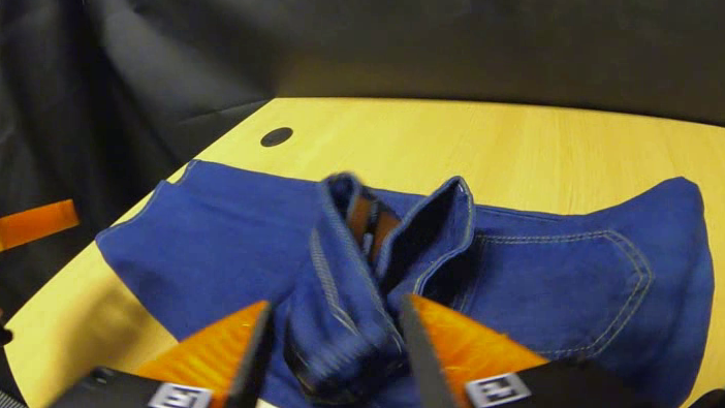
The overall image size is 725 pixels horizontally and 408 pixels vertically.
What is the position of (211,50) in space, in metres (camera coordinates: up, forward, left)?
(0.352, 0.561, 0.310)

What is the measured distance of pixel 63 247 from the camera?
2.009 ft

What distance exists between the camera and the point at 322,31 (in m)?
0.459

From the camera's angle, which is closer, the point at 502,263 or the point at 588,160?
the point at 502,263

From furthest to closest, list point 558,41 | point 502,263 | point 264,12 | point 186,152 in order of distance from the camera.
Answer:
point 186,152
point 264,12
point 558,41
point 502,263

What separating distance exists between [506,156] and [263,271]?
1.027ft

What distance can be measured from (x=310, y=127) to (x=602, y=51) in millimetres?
483

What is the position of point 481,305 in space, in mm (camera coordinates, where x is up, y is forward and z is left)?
(-82, 212, -83)

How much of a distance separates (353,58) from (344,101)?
11.0 centimetres

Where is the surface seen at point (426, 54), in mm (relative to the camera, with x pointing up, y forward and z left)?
(245, 434, -97)

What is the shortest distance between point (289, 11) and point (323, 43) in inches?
3.36

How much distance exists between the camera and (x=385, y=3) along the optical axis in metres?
0.383

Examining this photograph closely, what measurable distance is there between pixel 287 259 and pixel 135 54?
2.364 ft

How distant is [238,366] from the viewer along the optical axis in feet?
0.291

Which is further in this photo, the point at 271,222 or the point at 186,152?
the point at 186,152

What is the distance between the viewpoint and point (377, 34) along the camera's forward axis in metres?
0.434

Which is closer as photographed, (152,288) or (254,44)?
(152,288)

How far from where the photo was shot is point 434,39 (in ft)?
1.335

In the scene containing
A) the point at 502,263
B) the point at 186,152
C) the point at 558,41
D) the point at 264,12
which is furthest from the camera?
the point at 186,152

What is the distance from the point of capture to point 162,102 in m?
0.714

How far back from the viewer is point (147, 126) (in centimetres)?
77.1

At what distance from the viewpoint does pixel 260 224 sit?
1.081 feet

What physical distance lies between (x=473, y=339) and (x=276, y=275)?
20.5cm
